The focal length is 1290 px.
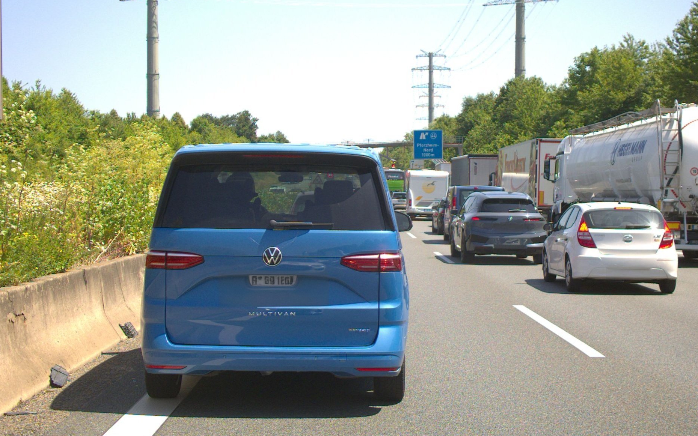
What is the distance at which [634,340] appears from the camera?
1391cm

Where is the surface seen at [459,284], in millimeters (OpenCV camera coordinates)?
(1891, 1144, 22153)

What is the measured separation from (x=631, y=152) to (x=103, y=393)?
2582cm

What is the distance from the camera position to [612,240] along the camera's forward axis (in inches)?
803

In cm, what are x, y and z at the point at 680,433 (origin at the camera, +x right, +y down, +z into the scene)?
(219, 141, 848)

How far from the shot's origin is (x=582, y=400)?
9.76m

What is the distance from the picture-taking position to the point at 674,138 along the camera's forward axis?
30.1 m

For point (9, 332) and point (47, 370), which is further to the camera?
point (47, 370)

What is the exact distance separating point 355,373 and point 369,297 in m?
0.51

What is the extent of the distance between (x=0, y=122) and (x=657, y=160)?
2210cm

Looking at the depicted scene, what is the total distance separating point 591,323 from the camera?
51.9ft

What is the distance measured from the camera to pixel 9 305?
920 cm

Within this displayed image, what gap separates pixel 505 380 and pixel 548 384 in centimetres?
37

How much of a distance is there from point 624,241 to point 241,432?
13.2 metres

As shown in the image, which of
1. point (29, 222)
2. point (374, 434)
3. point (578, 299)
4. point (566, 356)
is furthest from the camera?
point (578, 299)

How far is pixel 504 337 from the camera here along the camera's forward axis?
14.0m

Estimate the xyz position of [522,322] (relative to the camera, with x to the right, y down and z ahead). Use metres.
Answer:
(2.14, 1.28, 15.86)

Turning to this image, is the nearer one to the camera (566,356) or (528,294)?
(566,356)

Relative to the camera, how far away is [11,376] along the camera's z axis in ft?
29.5

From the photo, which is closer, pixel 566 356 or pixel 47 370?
pixel 47 370

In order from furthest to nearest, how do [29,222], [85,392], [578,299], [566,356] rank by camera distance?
[578,299] > [566,356] > [29,222] > [85,392]

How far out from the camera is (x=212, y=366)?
27.9 feet

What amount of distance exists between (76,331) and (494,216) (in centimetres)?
1919
